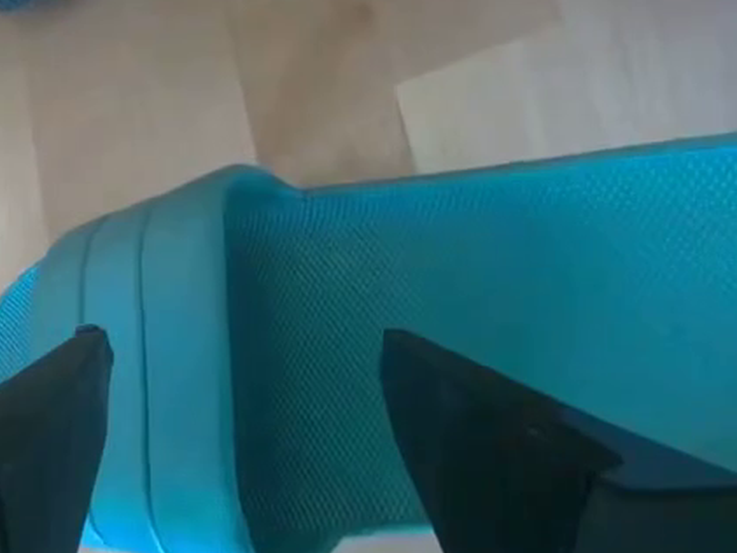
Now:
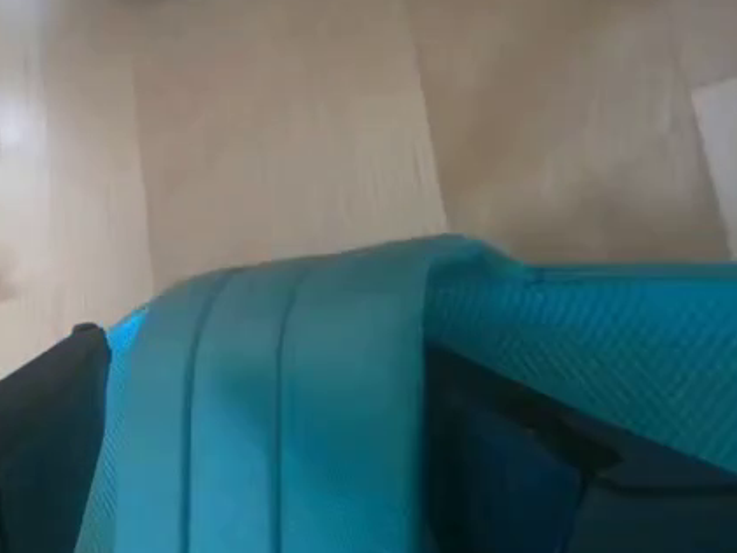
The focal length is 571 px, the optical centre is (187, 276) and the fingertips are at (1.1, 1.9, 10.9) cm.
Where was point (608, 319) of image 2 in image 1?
[343, 219]
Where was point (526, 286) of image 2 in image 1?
[296, 202]
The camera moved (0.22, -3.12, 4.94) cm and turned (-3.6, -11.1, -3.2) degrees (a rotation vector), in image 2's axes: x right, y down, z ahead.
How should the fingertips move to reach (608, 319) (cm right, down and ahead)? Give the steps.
In image 1: (343, 219)
Lens distortion: small
Without the rotation = (343, 219) rotated by (3.6, 11.1, 3.2) degrees = (476, 189)
Disparity in x = 476 - 608 = -132 px
Pixels from centre = 476 - 187 = 289 px
Depth = (focal length * move right - pixels from centre * move ahead) / disparity = (571 * 0.22 - 289 * 4.94) / (-132) = (125.62 - 1427.66) / (-132) = -1302.04 / (-132) = 9.9 cm
Right of the camera: about 7.4 cm
Down from the camera: about 0.8 cm
From the fingertips = (right, down, depth) - fingertips = (7.4, 0.8, 9.9) - (1.1, 1.9, 10.9) = (6.3, -1.1, -1.0) cm
Between the fingers? no
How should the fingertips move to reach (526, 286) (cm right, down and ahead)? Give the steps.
In image 1: (296, 202)
Lens distortion: small
Without the rotation = (296, 202) rotated by (3.6, 11.1, 3.2) degrees = (424, 169)
Disparity in y = 169 - 286 = -117 px
Pixels from centre = 169 - 276 = -107 px
Depth = (focal length * move down - pixels from centre * move ahead) / disparity = (571 * (-3.12) - (-107) * 4.94) / (-117) = (-1781.52 - (-528.58)) / (-117) = -1252.94 / (-117) = 10.7 cm
Right of the camera = (x - centre x) * depth / focal length = (526 - 187) * 10.7 / 571 = 6.4 cm
Down from the camera = (y - centre y) * depth / focal length = (286 - 276) * 10.7 / 571 = 0.2 cm
From the fingertips = (right, down, depth) - fingertips = (6.4, 0.2, 10.7) - (1.1, 1.9, 10.9) = (5.3, -1.7, -0.2) cm
Between the fingers? no
